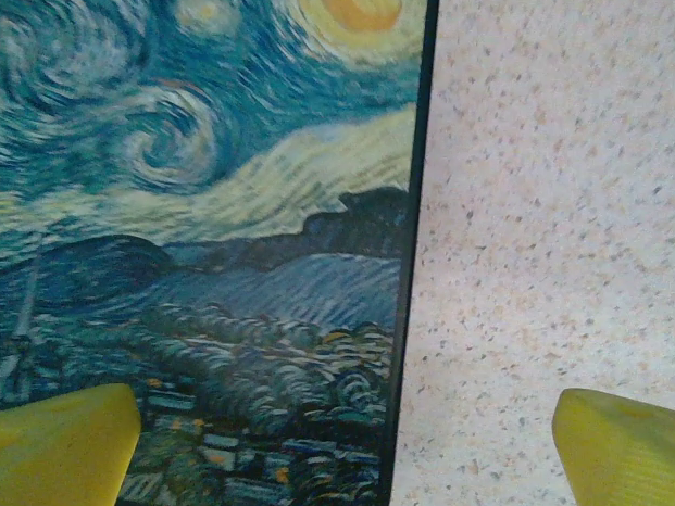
The depth of pixel (107,228) is 0.120 metres.
The depth of pixel (220,187) is 0.121 metres.
The depth of pixel (214,167) is 0.122 metres.
The depth of pixel (524,87) is 0.217 metres.
The depth of pixel (338,157) is 0.122 metres.
The depth of pixel (608,76) is 0.216 metres.
The distance from the camera to pixel (554,438) is 0.094 metres.
The segment joining pixel (220,187) and pixel (214,167) has a length of 0.006 metres.
